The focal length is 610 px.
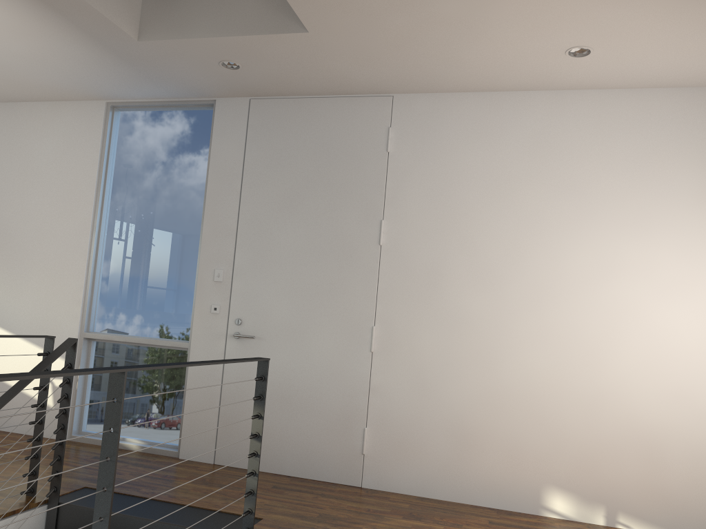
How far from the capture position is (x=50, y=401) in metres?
3.89

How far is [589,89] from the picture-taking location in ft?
10.5

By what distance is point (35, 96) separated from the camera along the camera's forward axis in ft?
13.2

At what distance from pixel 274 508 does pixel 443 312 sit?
1311 millimetres

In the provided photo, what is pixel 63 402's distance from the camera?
8.85 feet

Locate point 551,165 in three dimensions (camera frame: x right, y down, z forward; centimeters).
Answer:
(104, -60, 321)

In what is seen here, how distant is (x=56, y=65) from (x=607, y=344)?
11.0 ft

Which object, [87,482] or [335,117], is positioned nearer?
[87,482]

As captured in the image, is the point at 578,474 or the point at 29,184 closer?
the point at 578,474

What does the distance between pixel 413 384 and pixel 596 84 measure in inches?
71.8

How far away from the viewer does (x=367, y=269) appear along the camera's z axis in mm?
3414

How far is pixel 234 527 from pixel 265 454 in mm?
944

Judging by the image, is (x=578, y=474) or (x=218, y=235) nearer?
(x=578, y=474)

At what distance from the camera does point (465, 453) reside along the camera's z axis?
10.5 feet

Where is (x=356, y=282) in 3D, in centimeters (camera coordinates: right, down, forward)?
(2, 1, 342)

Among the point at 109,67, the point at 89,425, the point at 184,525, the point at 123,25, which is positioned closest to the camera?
the point at 184,525

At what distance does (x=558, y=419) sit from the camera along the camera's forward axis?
3.08 meters

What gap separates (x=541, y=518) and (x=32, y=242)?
3520 millimetres

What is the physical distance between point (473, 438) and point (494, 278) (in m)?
0.84

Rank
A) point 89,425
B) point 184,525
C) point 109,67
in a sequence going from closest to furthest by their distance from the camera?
point 184,525 → point 109,67 → point 89,425

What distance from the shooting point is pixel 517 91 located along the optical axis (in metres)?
3.29

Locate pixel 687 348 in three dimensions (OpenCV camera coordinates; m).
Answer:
(1.62, 0.33, 2.96)

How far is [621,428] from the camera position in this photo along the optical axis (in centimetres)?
300
